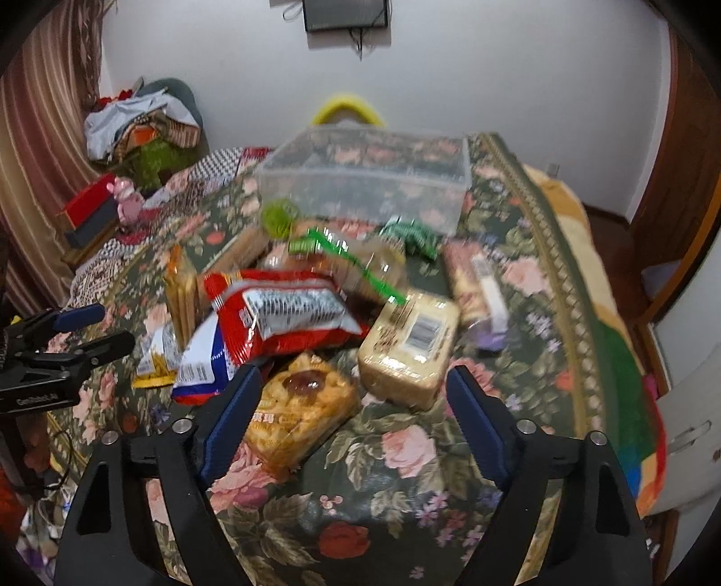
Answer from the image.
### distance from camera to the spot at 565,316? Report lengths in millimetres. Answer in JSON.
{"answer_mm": 208}

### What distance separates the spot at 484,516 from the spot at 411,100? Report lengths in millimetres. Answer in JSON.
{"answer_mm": 1567}

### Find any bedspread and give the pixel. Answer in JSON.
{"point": [406, 496]}

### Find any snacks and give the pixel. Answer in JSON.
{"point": [289, 311]}

